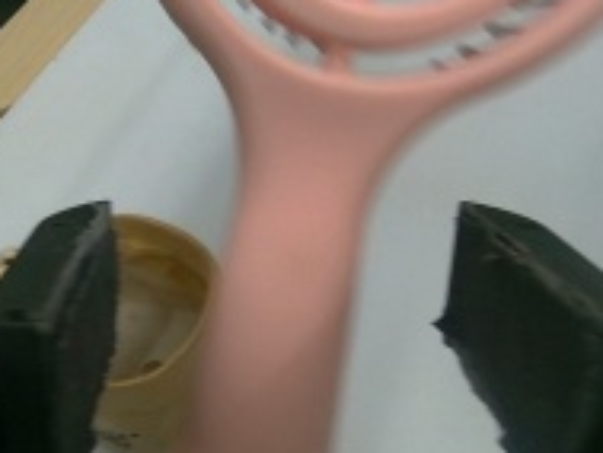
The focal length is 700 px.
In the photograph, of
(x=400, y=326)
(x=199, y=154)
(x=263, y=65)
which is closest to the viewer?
(x=263, y=65)

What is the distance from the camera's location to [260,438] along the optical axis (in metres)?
0.103

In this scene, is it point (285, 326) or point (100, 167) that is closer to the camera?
point (285, 326)

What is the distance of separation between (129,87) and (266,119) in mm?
353

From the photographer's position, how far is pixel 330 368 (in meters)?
0.106

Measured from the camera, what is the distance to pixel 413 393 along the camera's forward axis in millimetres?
283

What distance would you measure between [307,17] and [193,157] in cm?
29.3

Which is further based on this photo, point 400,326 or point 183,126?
point 183,126

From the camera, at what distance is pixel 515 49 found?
0.099 m

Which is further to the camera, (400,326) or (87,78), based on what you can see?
(87,78)

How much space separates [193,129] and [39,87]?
4.91 inches

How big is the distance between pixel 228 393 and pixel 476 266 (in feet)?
0.132

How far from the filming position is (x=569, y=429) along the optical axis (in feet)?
0.248

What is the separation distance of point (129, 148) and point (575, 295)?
1.137ft

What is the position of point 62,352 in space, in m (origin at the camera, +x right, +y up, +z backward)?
(-0.025, -0.013, -0.071)

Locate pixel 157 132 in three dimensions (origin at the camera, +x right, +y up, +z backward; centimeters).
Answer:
(-8.5, 5.5, -40.0)

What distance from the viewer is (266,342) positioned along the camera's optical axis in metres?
0.103

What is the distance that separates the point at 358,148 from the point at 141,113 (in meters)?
0.335

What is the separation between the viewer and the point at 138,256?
263 millimetres

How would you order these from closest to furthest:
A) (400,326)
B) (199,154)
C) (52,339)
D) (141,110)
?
(52,339) < (400,326) < (199,154) < (141,110)

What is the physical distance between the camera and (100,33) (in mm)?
474

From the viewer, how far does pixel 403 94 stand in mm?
100

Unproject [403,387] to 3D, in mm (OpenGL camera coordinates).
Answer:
(40, -65, -286)
